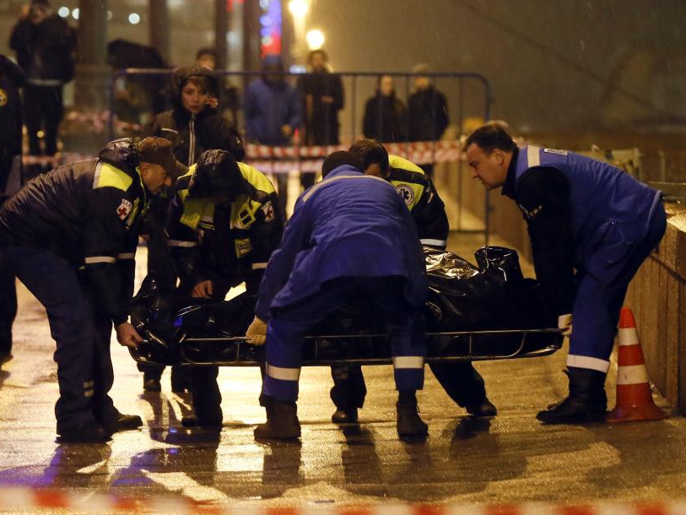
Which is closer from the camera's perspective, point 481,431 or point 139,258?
point 481,431

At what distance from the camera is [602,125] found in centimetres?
7075

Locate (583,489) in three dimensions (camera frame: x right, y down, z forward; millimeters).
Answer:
(992, 956, 10833)

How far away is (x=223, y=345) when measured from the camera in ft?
41.7

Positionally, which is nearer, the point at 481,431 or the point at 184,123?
the point at 481,431

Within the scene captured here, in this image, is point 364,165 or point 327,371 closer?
point 364,165

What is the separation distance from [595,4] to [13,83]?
61342 mm

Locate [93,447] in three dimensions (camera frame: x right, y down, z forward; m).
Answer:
(-1.21, 0.92, 12.70)

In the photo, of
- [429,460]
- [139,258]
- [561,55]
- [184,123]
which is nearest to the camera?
[429,460]

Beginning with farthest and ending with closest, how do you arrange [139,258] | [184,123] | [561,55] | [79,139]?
1. [561,55]
2. [79,139]
3. [139,258]
4. [184,123]

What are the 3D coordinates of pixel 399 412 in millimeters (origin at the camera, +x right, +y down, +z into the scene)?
(272, 744, 12623)

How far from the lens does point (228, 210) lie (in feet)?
43.7

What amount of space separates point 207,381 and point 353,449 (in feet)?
5.02

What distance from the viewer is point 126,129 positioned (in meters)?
28.8

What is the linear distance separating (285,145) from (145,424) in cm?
1518

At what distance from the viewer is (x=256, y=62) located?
55.4 m

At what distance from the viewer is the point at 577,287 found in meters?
13.1

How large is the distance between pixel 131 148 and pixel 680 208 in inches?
157

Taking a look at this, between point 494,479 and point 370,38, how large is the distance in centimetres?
6404

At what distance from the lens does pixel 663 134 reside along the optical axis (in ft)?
164

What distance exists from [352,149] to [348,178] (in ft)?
2.73

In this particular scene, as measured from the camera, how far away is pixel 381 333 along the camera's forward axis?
41.0 feet

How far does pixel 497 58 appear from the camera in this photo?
7675 cm
